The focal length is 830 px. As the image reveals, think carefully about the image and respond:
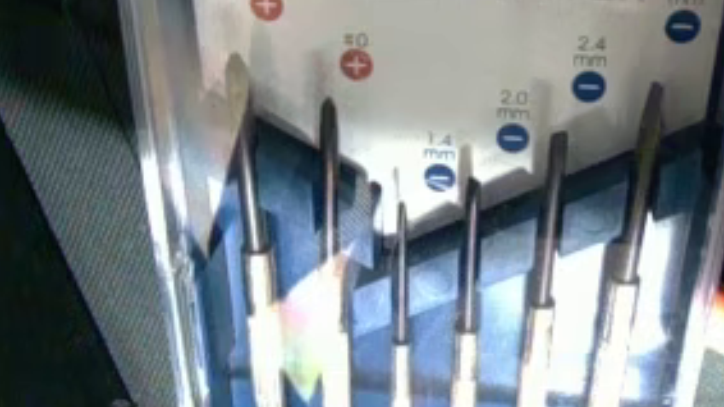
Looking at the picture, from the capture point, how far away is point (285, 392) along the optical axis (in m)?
0.13

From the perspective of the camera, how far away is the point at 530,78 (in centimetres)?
10.2

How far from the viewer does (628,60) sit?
3.89 inches

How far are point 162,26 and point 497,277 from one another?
55mm

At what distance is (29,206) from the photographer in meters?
0.14

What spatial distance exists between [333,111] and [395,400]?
0.05 m

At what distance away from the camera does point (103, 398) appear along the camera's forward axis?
0.15 metres

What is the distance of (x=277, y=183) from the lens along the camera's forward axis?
115mm

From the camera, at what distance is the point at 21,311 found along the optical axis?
0.453ft

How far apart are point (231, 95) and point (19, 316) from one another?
5.4 centimetres

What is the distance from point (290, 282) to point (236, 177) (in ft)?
0.06

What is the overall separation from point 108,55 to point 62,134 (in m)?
0.02

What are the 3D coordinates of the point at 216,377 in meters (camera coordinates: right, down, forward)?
(-0.021, 0.026, 0.131)

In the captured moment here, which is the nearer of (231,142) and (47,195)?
(231,142)

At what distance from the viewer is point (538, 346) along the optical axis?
0.12 metres

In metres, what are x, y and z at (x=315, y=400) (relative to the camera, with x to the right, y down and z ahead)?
(-0.006, 0.030, 0.130)

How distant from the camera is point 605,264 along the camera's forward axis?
111 millimetres

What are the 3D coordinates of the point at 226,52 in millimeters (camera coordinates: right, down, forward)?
(-17, -19, 109)

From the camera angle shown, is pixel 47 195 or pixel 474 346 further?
pixel 47 195
